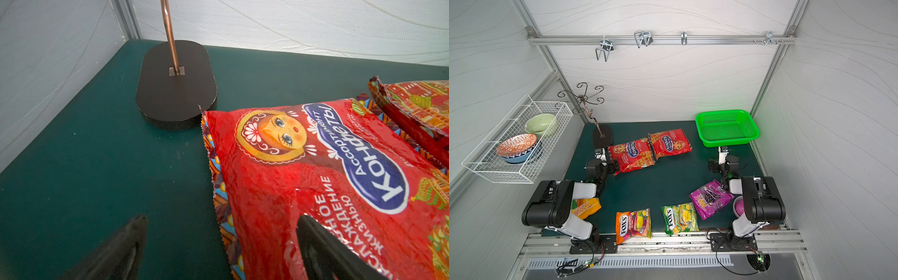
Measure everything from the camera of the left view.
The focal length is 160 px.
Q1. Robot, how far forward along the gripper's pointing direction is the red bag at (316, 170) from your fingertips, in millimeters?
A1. 40mm

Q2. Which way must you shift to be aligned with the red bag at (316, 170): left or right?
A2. right

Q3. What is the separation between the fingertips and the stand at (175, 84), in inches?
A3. 8.0in

